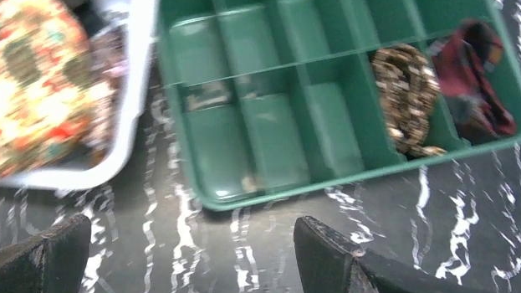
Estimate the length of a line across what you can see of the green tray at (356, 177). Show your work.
Actual size: about 30.8 cm
Edges: (168, 100), (503, 25)
Size in pixels = sqrt((503 - 168)^2 + (100 - 25)^2) = 343 px
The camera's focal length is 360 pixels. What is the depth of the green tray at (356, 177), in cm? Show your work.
Distance = focal length * actual size / size in pixels = 360 * 30.8 / 343 = 32.3 cm
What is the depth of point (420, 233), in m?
0.38
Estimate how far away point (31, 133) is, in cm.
24.9
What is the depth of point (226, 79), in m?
0.34
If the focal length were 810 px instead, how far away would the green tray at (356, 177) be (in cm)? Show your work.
Distance = focal length * actual size / size in pixels = 810 * 30.8 / 343 = 72.7 cm
